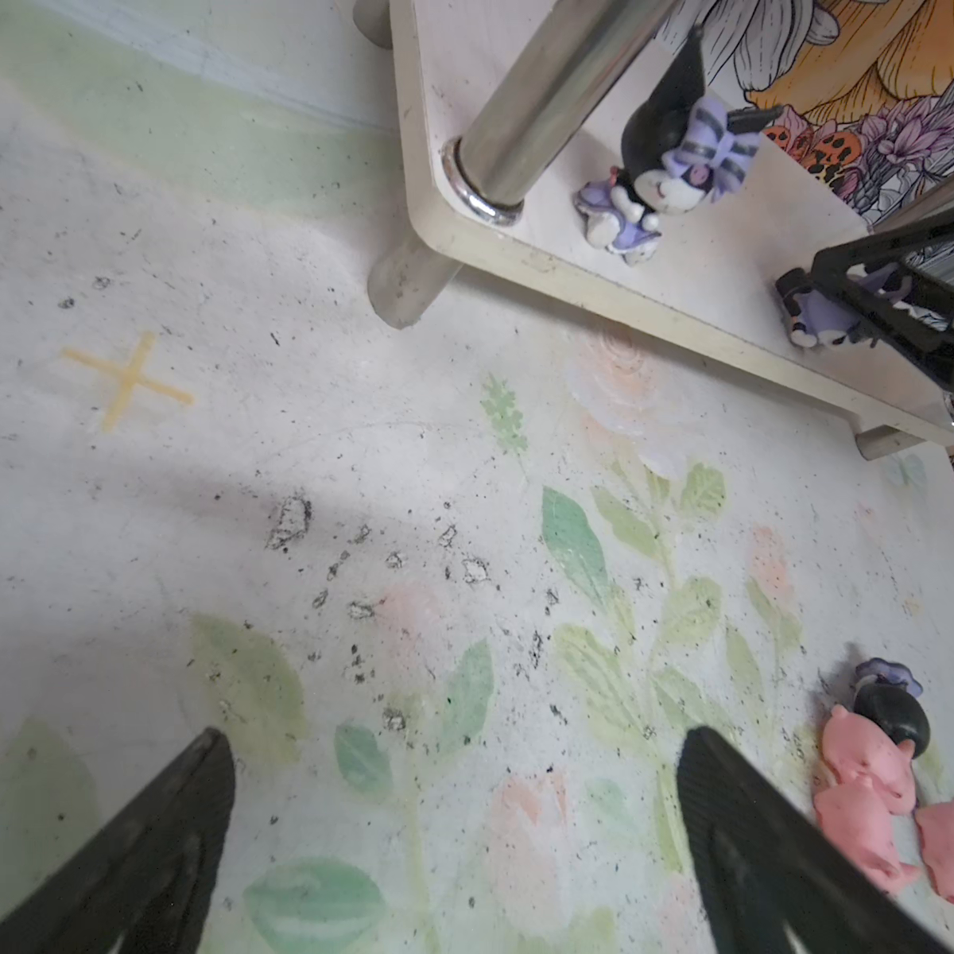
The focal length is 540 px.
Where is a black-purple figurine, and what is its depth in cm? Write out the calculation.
Pixel: (683, 153)
Edge pixels: (627, 124), (724, 194)
Size in pixels = sqrt((724 - 627)**2 + (194 - 124)**2) = 120 px
Real size ~ 3.8 cm
Distance = focal length * real size / size in pixels = 540 * 3.8 / 120 = 17.1 cm
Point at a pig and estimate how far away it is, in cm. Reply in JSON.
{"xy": [953, 846], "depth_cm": 29.5}
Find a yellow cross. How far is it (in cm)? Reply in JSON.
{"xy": [126, 372], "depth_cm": 15.5}
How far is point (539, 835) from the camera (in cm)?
17.8
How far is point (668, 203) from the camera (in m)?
0.178
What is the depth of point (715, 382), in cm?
35.7
